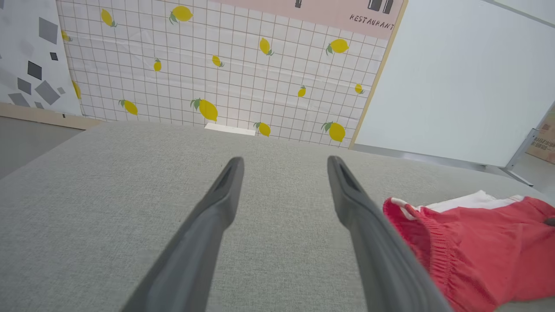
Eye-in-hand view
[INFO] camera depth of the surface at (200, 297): 60mm
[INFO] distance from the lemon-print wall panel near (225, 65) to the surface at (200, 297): 868mm
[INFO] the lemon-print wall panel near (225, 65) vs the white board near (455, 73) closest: The lemon-print wall panel
